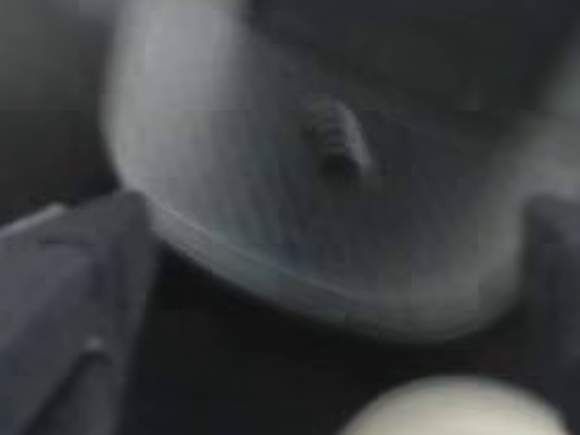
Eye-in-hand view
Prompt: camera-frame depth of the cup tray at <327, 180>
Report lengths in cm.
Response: 44.6 cm.

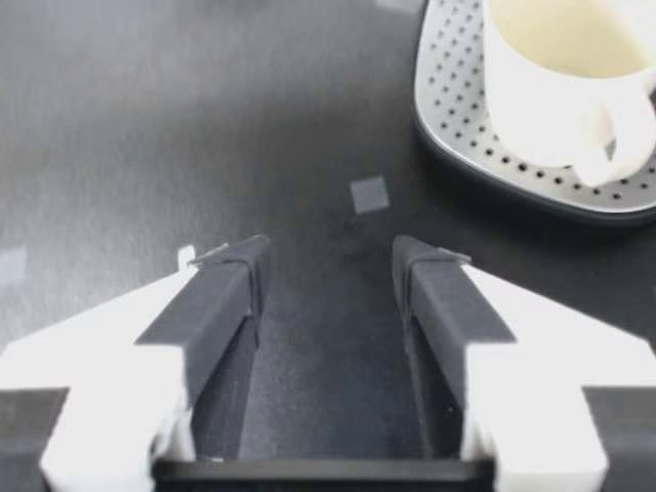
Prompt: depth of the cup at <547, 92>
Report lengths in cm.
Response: 25.6 cm.

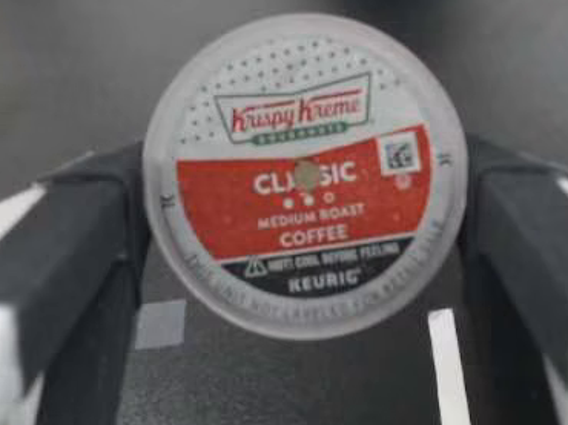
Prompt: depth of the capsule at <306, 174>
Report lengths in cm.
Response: 11.4 cm.

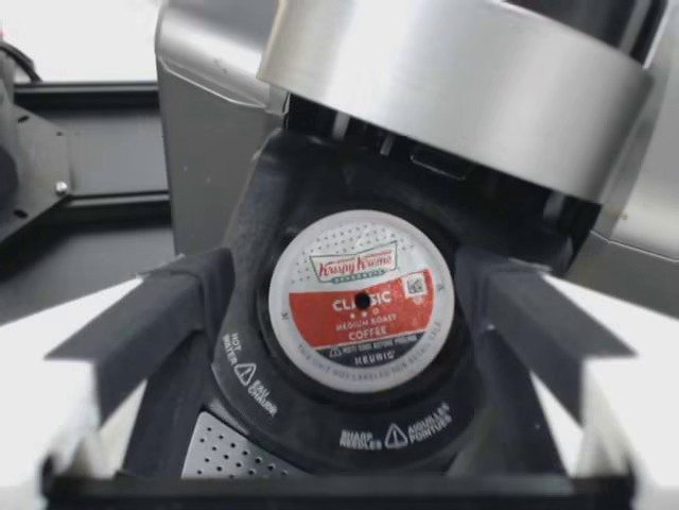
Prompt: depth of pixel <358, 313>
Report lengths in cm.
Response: 18.3 cm.

